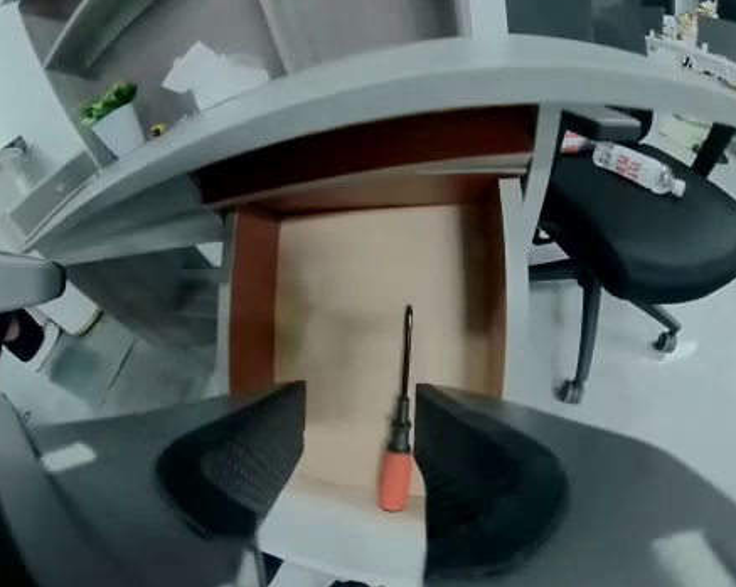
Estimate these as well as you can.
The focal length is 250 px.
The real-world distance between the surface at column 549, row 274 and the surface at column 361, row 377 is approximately 30.6 inches.
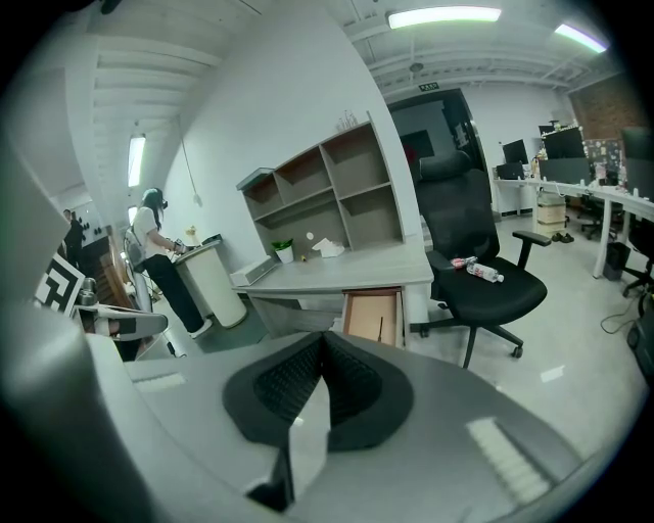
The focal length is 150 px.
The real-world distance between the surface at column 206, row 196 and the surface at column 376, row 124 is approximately 68.2 inches.
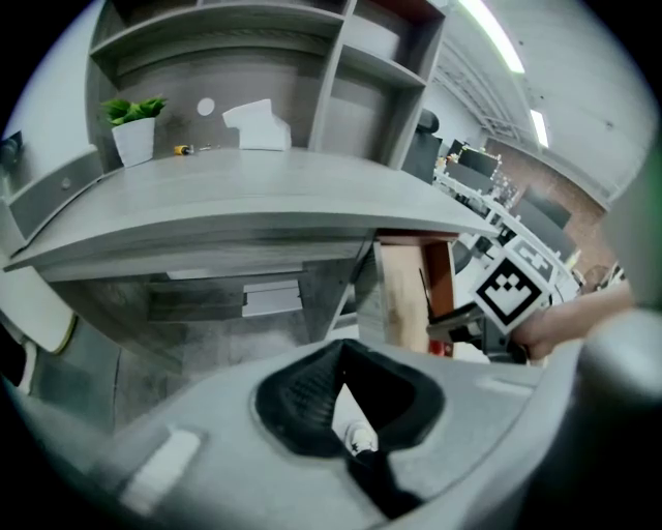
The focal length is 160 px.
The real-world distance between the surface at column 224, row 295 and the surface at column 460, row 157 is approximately 125.1 inches.
